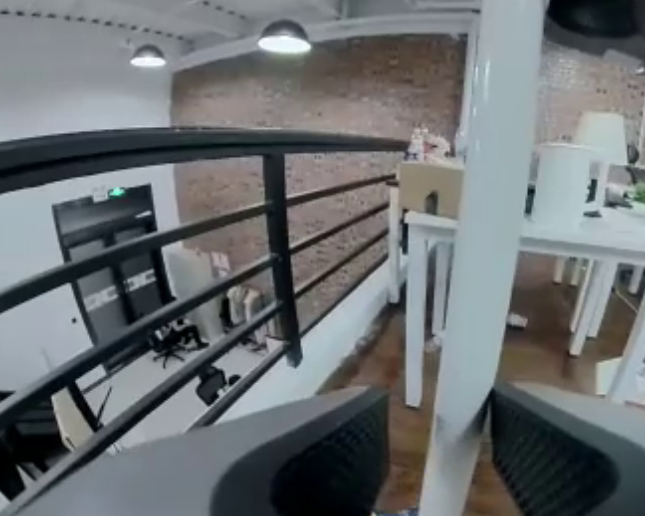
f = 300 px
Pixel 566,90 appears at a camera distance of 7 ft.
Seen from the camera, pixel 202,194 lies at a depth of 19 ft.
The camera's distance to pixel 349,28 is greater than its distance to pixel 616,92 by 5 ft.
Pixel 634,311 lies at roughly 4 ft from the camera.
Pixel 295,222 lies at roughly 16 ft from the camera.
Pixel 331,68 lies at roughly 12 ft from the camera.
Pixel 295,222 and pixel 349,28 sit about 9 ft from each other.
